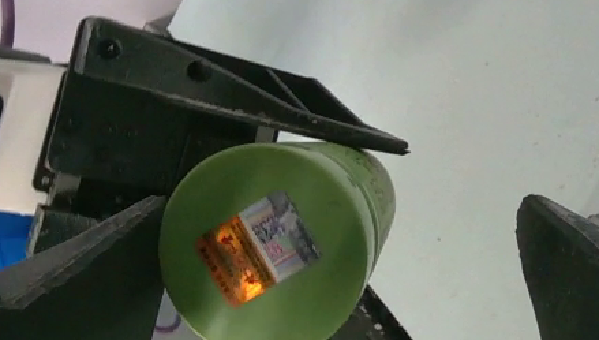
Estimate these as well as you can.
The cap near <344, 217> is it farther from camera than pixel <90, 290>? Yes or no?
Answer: yes
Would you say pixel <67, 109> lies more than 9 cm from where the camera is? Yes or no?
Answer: yes
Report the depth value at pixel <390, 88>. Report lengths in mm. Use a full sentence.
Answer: The estimated depth of pixel <390, 88> from the camera is 493 mm.
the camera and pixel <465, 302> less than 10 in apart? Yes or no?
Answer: no
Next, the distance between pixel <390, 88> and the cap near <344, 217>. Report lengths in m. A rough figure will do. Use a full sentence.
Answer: Measured in 3D, the distance from pixel <390, 88> to the cap near <344, 217> is 0.38 m.
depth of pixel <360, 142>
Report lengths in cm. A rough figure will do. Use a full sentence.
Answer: Along the camera's viewing axis, pixel <360, 142> is 21 cm out.
